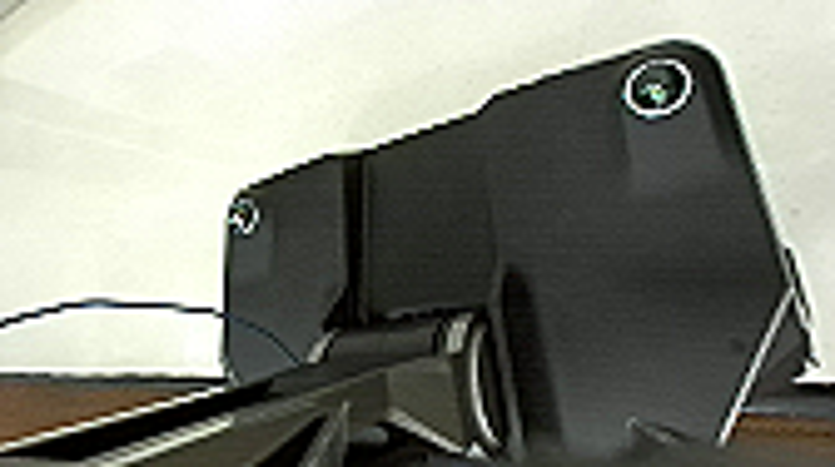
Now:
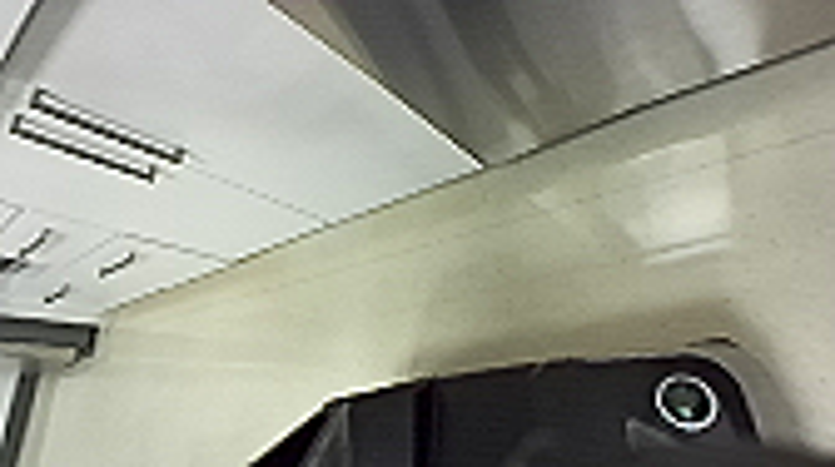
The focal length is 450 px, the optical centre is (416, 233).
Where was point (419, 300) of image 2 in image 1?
[340, 102]
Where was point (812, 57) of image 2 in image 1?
out of view
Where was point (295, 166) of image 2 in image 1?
out of view
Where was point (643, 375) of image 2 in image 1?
[609, 71]
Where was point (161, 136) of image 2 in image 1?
out of view
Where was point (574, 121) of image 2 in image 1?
out of view
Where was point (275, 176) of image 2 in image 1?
out of view
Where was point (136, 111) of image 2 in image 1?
out of view
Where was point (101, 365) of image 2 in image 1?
out of view
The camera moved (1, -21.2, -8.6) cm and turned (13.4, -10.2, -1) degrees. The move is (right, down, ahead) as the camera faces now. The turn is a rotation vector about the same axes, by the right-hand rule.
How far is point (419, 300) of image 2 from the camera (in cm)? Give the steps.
In image 1: (340, 102)
Lens distortion: small
Corrected for the turn = (340, 102) rotated by (-13.4, 10.2, 1) degrees = (424, 211)
Parallax in y = 211 - 300 = -89 px
Pixels from centre = 211 - 233 = -22 px
Depth = (focal length * move down - pixels from centre * move ahead) / parallax = (450 * (-21.2) - (-22) * (-8.6)) / (-89) = (-9540 - 189.2) / (-89) = -9729.2 / (-89) = 109.3 cm
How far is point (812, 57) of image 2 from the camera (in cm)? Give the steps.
In image 1: out of view, so can't triangulate
Depth ≈ 74.1 cm
